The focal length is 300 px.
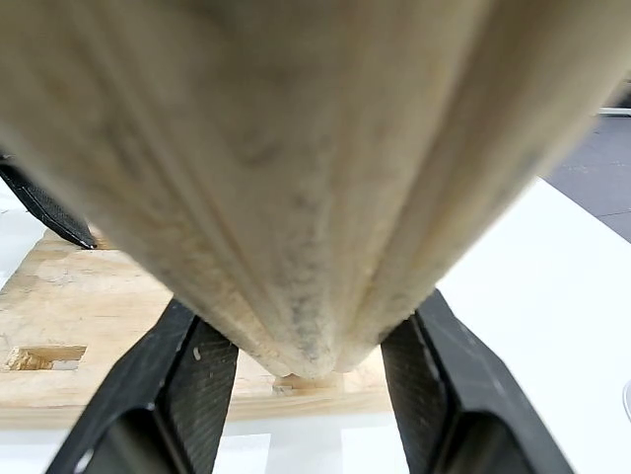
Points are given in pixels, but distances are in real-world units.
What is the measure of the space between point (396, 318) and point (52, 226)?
255mm

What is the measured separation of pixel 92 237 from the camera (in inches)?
8.93

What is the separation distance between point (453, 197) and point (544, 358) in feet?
0.710

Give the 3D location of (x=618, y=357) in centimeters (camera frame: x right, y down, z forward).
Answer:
(21.3, 7.0, 20.5)

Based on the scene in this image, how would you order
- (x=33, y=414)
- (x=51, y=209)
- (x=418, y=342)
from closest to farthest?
(x=418, y=342), (x=33, y=414), (x=51, y=209)

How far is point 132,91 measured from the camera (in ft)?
0.139

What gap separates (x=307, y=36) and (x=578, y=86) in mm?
38

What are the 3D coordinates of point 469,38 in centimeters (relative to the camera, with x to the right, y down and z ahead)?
(2.1, -2.9, 4.0)

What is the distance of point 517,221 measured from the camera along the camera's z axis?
1.004 feet

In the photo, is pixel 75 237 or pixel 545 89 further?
pixel 75 237

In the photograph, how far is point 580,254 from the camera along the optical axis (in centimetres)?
27.6

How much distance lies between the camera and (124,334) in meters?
0.167

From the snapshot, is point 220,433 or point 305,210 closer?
point 305,210

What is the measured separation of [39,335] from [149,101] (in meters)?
0.192

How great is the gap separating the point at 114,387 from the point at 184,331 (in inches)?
0.59

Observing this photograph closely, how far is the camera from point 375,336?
0.076 meters

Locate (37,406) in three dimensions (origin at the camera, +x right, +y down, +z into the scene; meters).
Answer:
(-0.132, 0.072, 0.142)

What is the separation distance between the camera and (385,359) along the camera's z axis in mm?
80

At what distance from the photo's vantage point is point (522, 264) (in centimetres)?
26.4

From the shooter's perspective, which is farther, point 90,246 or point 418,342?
point 90,246

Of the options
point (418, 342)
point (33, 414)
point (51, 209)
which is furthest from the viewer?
point (51, 209)

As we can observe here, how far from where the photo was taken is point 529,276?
254 millimetres

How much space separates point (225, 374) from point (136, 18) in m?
0.073
